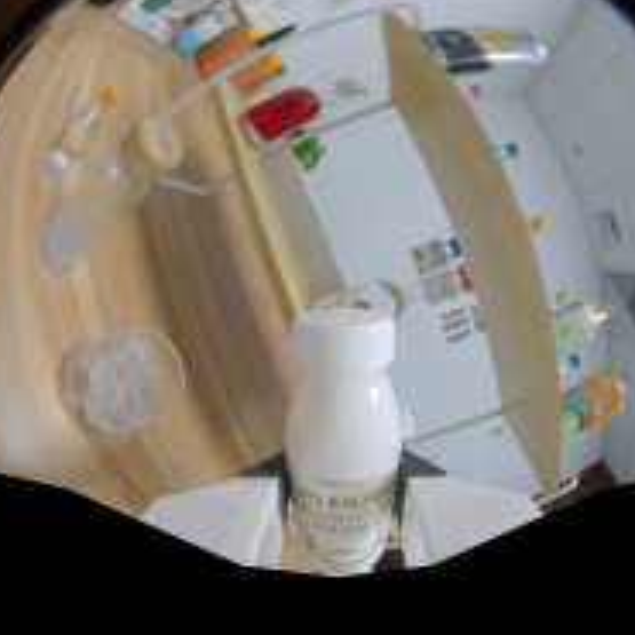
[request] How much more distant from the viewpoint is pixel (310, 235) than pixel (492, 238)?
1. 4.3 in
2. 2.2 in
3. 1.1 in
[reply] 1. 4.3 in
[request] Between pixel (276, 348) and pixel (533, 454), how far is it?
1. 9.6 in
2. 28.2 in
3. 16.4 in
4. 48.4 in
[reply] 3. 16.4 in
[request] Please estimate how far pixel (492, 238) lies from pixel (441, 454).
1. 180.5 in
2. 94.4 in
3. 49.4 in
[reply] 2. 94.4 in
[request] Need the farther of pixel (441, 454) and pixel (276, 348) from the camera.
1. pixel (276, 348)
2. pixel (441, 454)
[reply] 2. pixel (441, 454)
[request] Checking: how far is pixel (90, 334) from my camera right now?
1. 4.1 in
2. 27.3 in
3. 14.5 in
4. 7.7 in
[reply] 4. 7.7 in
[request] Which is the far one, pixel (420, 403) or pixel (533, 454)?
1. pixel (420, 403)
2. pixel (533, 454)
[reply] 1. pixel (420, 403)
